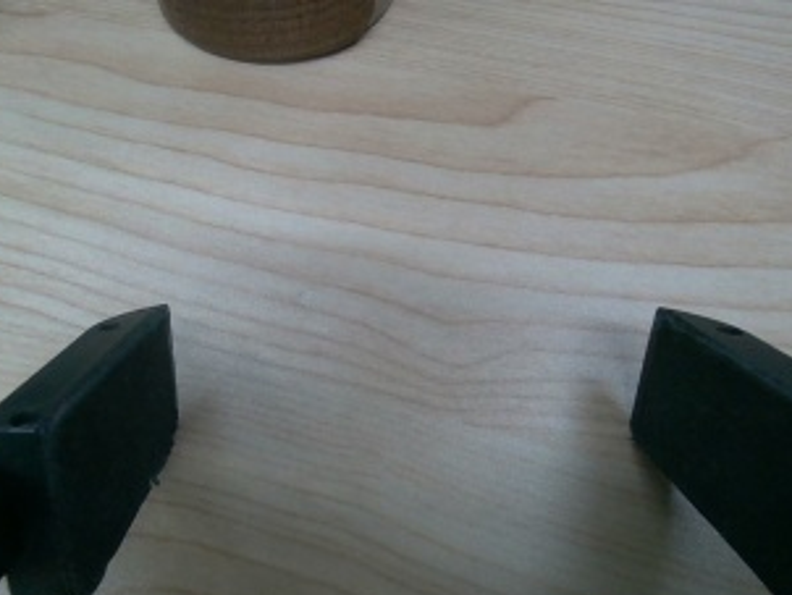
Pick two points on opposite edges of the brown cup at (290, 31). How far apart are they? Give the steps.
Physical size ≈ 4.7 cm
Edge pixels: (179, 31), (363, 31)
Size in the image = 363 - 179 = 184 px
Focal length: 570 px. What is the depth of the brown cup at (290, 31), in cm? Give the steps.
Distance = focal length * physical size / size in the image = 570 * 4.7 / 184 = 14.6 cm
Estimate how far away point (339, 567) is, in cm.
9.1
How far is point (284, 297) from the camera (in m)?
0.114
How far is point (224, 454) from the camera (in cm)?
10.0
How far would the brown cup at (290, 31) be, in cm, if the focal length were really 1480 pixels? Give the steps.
Distance = focal length * physical size / size in the image = 1480 * 4.7 / 184 = 37.8 cm
